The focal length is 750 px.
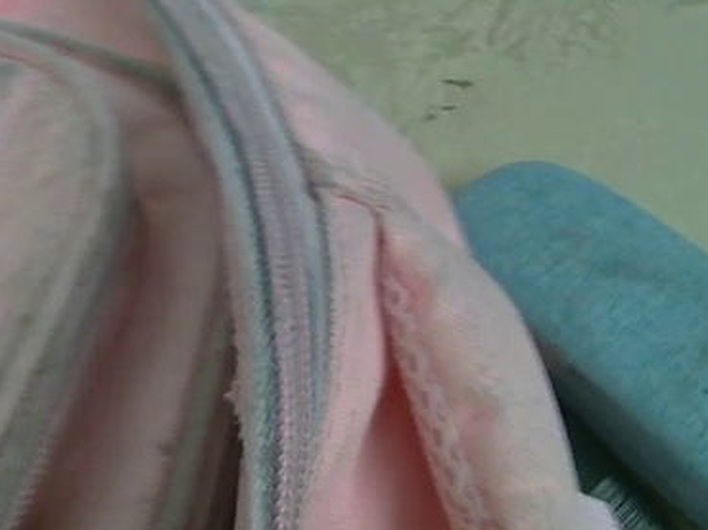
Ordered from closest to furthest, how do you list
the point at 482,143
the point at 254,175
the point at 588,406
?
the point at 254,175 → the point at 588,406 → the point at 482,143

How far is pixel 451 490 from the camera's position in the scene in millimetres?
101

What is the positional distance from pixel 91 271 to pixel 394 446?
0.08m

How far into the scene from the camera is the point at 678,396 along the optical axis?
0.21 meters

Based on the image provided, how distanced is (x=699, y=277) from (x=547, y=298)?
0.146ft

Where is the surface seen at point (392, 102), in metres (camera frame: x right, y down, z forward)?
(0.015, -0.065, 0.310)

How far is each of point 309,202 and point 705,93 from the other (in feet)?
0.95

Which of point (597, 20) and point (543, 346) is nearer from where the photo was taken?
point (543, 346)

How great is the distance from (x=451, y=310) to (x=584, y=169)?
0.702ft

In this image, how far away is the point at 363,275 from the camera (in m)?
0.11

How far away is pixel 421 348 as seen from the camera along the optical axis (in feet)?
0.35

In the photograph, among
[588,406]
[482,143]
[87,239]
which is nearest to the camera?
[87,239]

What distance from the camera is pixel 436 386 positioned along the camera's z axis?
10.6cm

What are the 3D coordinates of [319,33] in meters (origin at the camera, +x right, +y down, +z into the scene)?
(-0.015, -0.098, 0.326)

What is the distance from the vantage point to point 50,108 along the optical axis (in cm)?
18.2

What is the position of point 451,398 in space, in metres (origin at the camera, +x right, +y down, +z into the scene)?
(0.013, 0.019, 0.105)

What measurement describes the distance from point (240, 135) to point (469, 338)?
0.04 meters

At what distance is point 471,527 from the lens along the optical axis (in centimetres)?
9.9

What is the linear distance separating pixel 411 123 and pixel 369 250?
20.1 cm

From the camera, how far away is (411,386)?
0.350 feet

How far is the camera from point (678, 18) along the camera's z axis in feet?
1.22

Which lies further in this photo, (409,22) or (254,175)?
(409,22)
